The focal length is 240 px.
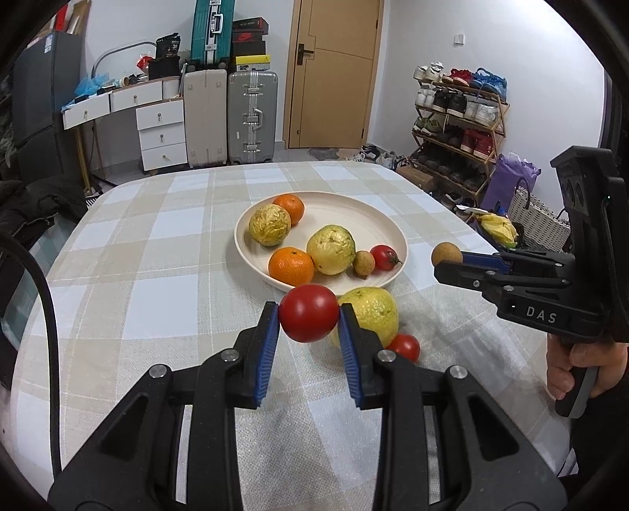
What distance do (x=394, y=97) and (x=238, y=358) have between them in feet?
11.08

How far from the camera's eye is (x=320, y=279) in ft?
0.90

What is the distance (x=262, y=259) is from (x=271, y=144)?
2030 mm

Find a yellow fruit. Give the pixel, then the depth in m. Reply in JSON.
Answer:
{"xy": [374, 309], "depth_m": 0.178}

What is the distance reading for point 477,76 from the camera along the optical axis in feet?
3.49

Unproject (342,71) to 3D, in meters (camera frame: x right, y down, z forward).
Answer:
(0.440, -2.296, 2.549)

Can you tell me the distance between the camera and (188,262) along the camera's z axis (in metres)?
0.28

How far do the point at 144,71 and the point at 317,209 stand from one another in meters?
2.58

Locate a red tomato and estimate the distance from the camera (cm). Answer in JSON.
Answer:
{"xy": [309, 313], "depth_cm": 11.4}

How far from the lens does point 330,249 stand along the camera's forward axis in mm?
252

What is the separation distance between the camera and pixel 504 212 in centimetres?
81.6

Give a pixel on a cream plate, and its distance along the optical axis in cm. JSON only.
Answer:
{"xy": [366, 220], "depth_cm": 37.2}

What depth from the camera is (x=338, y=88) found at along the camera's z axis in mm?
2709

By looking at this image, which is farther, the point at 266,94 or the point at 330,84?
the point at 330,84

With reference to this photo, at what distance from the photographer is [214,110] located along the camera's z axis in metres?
1.67

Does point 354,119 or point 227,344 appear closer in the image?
point 227,344

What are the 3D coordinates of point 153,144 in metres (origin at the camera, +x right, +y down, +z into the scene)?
(-1.338, -0.880, 1.625)

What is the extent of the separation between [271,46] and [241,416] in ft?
10.63

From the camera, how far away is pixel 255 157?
2.06 metres

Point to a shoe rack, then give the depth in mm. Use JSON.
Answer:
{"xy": [456, 129], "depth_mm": 1508}

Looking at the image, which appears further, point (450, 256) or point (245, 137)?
point (245, 137)
